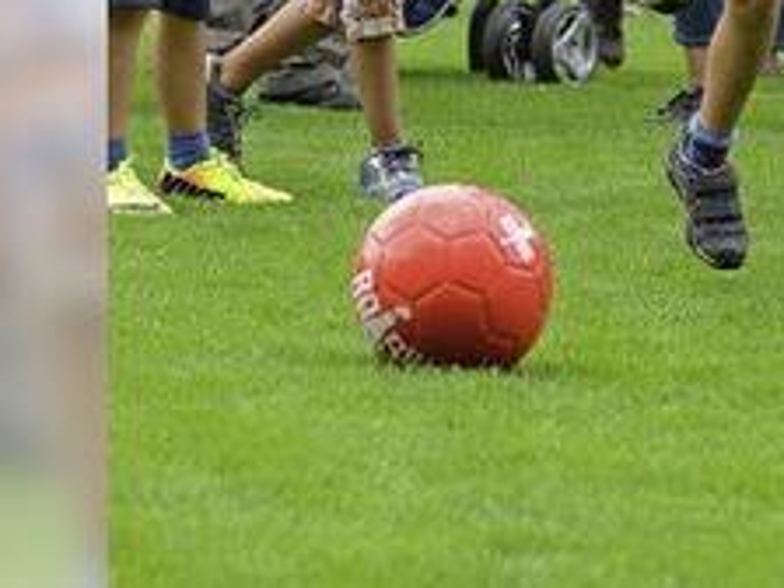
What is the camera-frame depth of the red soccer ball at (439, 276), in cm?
1423.4
